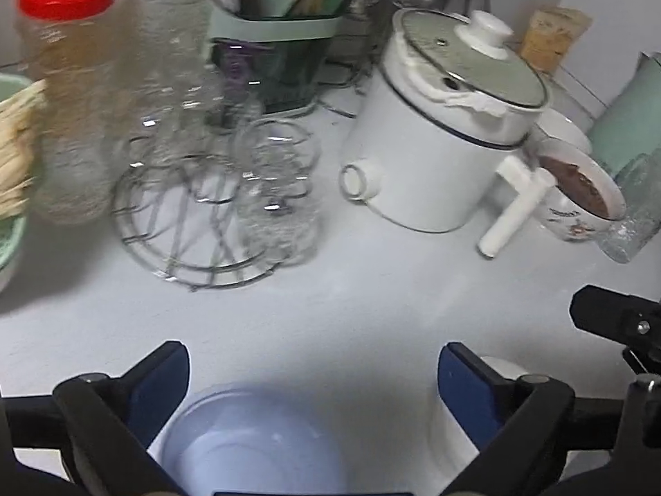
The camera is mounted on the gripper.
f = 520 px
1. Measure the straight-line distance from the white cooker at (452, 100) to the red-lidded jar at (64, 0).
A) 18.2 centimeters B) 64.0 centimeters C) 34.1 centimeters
C
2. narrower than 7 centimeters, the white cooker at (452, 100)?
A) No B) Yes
A
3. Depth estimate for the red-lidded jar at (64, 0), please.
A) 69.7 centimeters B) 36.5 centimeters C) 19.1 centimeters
B
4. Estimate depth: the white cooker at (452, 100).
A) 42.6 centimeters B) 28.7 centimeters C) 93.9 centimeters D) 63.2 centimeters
A
